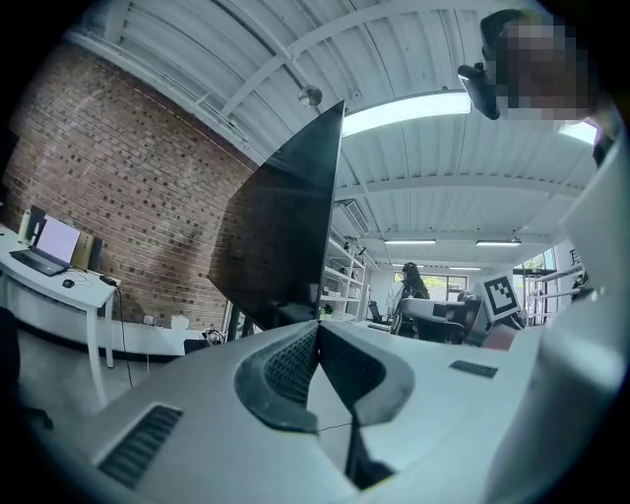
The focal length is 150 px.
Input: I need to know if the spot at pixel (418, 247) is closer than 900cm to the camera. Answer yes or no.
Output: Yes
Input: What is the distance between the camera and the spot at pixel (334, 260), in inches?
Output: Close to 138.6in.
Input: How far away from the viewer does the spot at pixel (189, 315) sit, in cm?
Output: About 117.7cm from the camera.
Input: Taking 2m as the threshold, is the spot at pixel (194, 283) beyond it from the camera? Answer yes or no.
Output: No
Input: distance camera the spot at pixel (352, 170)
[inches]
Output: I'd say 81.4in.
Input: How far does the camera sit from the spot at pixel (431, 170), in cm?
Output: I'd say 160.0cm.
